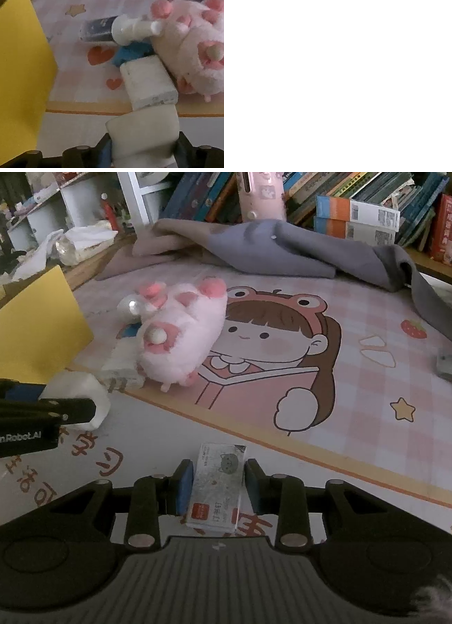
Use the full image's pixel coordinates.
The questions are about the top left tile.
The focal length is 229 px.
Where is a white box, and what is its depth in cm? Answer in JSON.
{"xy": [148, 82], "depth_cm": 21.3}
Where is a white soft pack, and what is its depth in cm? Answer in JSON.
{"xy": [143, 137], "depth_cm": 13.3}
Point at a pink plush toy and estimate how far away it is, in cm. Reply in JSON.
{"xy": [195, 48], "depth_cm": 18.9}
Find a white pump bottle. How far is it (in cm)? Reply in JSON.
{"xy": [130, 28], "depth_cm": 21.9}
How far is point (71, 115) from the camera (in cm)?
22.4
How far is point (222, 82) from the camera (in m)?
0.192
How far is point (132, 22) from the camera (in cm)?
21.9
